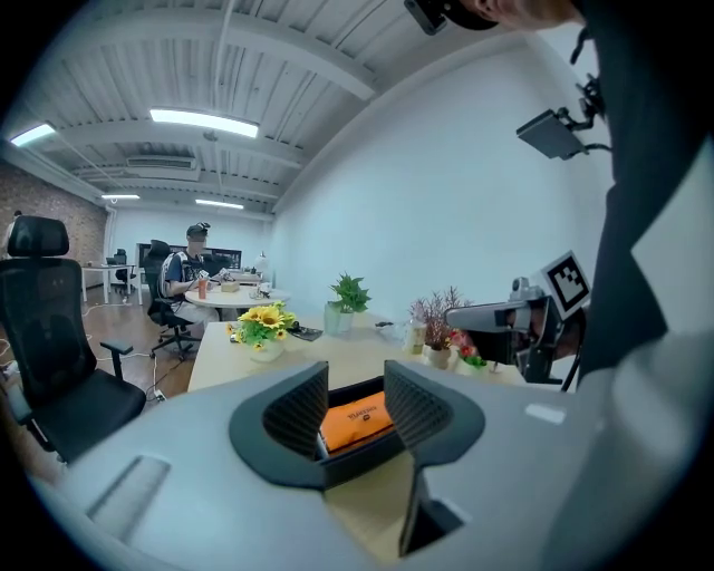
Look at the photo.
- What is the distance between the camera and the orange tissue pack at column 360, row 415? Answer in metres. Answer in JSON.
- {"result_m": 0.229}
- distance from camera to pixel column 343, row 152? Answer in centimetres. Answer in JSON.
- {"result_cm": 171.7}
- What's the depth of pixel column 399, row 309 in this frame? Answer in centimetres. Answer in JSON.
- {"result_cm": 109.0}
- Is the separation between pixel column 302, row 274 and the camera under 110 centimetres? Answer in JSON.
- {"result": false}
